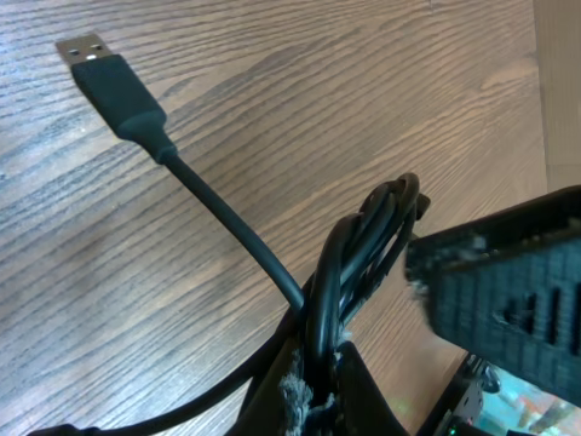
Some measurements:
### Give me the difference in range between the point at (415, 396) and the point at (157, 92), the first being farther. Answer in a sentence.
The point at (415, 396) is farther by 0.235 m.

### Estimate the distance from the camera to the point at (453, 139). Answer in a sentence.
Its depth is about 0.505 m.

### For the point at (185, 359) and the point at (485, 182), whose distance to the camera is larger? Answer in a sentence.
The point at (485, 182) is the farther one.

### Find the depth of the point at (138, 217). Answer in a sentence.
Its depth is about 0.254 m.

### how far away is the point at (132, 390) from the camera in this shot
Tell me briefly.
About 0.259 m.

